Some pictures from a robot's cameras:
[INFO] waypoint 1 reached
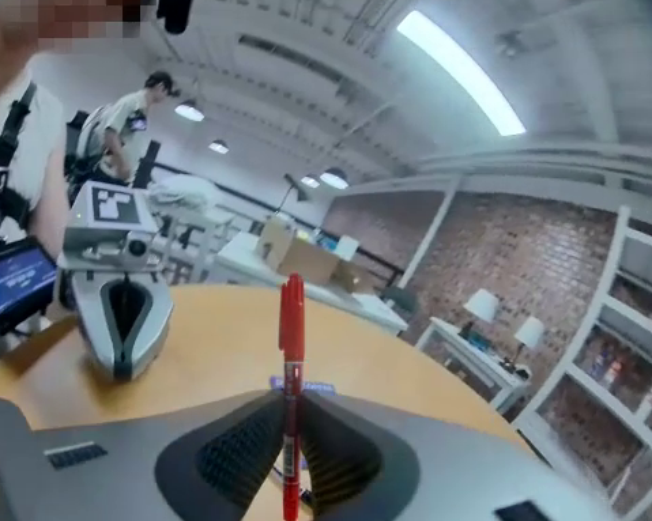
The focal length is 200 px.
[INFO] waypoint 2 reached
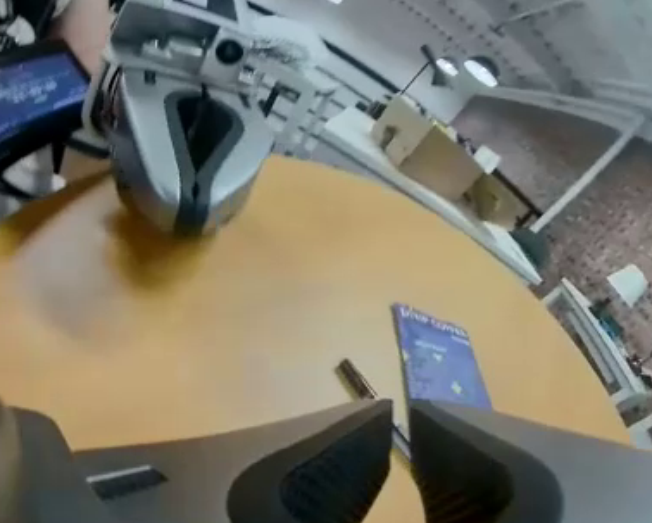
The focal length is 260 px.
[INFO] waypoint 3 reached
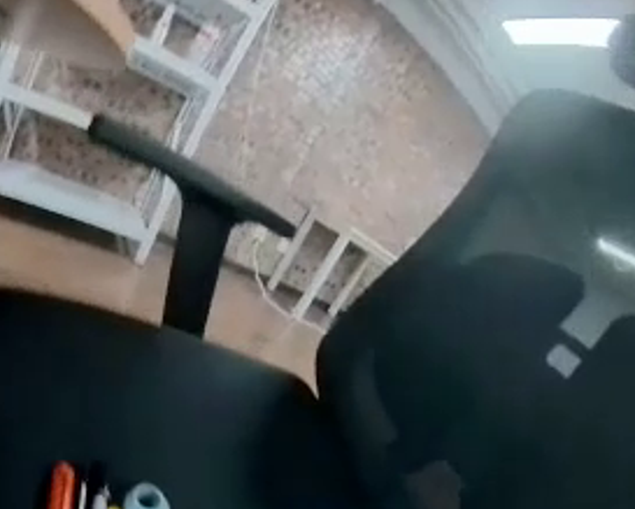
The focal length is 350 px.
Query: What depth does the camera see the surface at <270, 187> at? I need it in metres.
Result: 2.47 m
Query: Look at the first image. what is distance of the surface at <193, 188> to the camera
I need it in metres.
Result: 1.01 m
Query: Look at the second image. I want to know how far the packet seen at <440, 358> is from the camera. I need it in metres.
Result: 0.20 m
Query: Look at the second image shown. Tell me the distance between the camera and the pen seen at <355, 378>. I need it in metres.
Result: 0.16 m
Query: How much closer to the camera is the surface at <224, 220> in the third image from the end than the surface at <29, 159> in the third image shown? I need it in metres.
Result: 0.43 m
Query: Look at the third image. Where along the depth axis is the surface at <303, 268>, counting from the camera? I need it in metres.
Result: 2.78 m
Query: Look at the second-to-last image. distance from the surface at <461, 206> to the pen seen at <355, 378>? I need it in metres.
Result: 0.65 m
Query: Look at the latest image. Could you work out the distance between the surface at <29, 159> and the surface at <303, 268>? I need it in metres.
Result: 2.02 m
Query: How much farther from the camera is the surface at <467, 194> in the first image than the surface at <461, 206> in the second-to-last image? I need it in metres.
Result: 1.68 m
